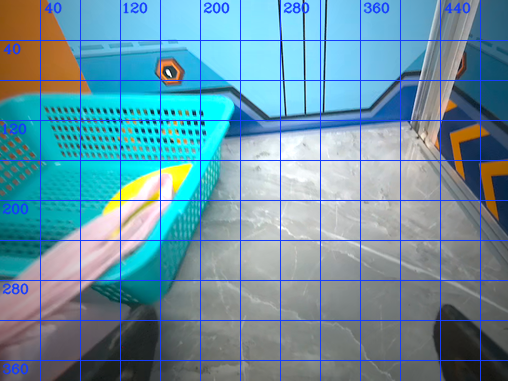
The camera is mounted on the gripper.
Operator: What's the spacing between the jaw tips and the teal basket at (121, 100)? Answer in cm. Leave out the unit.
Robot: 41.5
